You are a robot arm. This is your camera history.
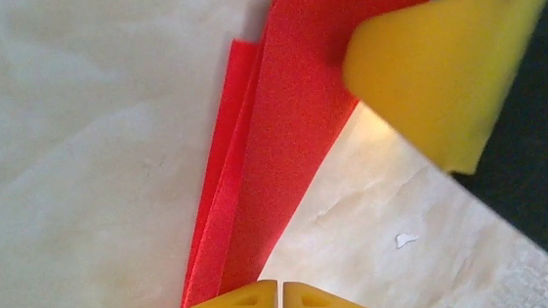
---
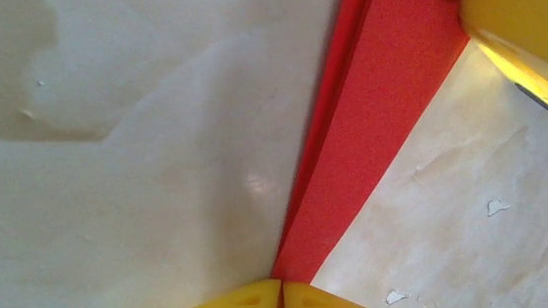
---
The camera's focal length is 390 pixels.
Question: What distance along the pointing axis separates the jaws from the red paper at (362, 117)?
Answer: About 13 millimetres.

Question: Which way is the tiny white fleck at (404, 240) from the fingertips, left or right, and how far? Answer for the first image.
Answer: Right by 50 millimetres.

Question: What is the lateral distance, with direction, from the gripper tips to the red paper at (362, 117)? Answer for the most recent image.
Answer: Right by 18 millimetres.

